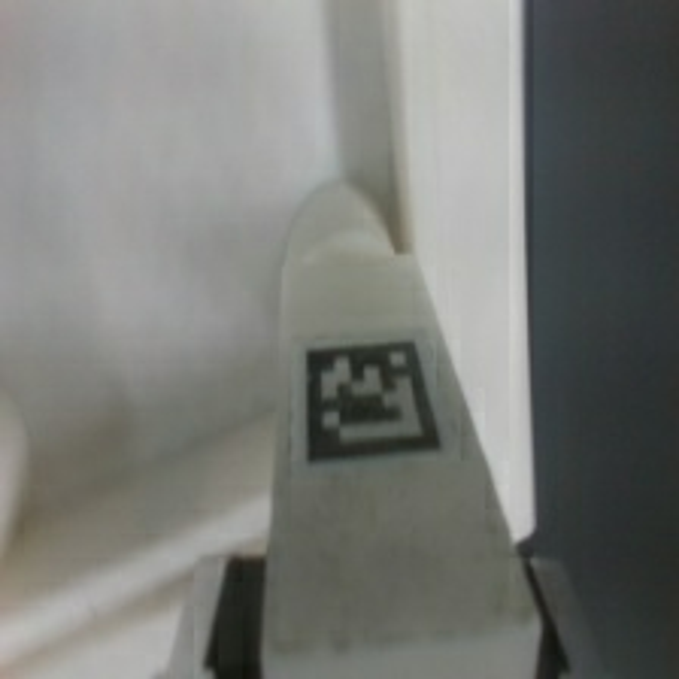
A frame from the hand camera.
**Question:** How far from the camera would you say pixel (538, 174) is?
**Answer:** ~13.9 cm

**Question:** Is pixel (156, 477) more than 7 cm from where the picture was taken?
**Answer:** yes

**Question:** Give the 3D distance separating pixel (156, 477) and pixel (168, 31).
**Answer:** ~6.8 cm

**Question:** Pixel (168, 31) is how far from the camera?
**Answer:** ~12.0 cm

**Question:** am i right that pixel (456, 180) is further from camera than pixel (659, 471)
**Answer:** no

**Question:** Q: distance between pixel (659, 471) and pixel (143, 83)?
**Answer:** ~18.0 cm

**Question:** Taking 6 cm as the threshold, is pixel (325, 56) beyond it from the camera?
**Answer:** yes

